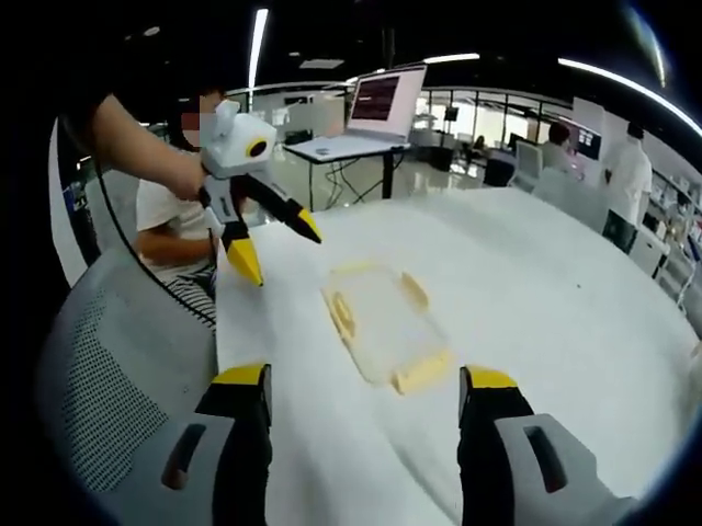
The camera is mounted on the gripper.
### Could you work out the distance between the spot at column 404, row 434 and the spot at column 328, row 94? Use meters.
5.811 meters

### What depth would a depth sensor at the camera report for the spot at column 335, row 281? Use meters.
0.334 meters

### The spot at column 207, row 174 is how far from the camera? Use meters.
0.205 meters

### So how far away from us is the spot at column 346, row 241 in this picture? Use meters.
0.428 meters

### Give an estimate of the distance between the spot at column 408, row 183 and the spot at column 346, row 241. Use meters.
3.146 meters

